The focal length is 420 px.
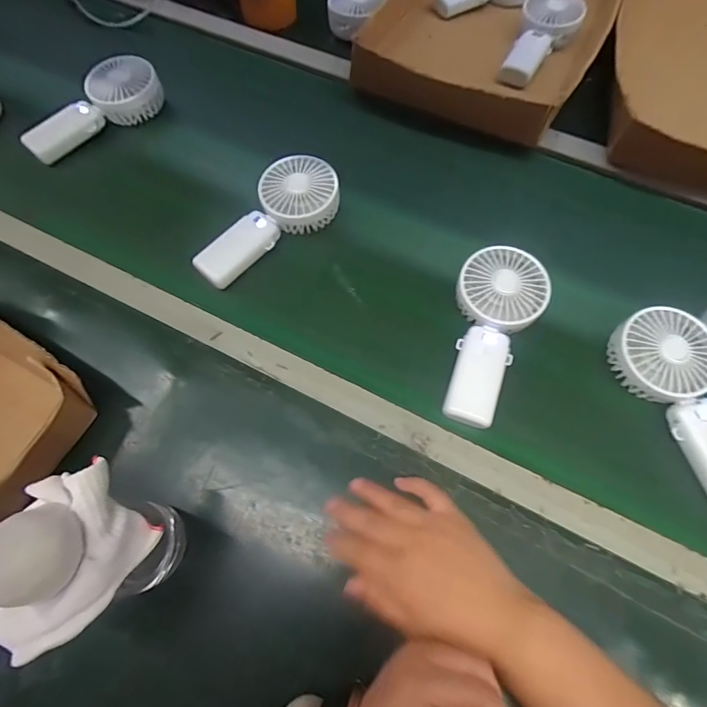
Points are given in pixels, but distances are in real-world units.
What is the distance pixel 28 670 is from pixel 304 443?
0.242 m

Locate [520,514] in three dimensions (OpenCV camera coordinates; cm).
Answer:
(14.0, 13.4, 35.2)

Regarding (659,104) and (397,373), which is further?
(659,104)

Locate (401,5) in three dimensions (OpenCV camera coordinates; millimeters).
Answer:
(71, -512, 601)

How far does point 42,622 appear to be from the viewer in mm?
226

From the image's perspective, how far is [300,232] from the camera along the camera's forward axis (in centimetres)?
47.8

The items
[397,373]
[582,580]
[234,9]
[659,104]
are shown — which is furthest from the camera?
[234,9]

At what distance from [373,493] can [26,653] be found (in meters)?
0.224

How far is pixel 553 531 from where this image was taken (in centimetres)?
34.6

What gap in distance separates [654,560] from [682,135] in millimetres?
528

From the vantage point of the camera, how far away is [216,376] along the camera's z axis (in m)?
0.401

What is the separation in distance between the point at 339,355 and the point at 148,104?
41.8 centimetres

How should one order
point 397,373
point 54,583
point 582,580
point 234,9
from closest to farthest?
1. point 54,583
2. point 582,580
3. point 397,373
4. point 234,9

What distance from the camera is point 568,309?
0.579m

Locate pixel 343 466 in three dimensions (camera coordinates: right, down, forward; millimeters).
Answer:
(-8, 99, 374)

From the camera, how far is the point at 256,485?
1.204ft

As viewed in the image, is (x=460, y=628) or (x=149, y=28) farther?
(x=149, y=28)

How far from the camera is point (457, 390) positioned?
390 millimetres

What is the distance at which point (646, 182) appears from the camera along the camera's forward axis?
1.654 ft

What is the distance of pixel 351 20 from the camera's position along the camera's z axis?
0.598 metres

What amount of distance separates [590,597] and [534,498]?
78 millimetres

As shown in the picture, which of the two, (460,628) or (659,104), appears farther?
(659,104)

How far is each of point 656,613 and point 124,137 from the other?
768mm
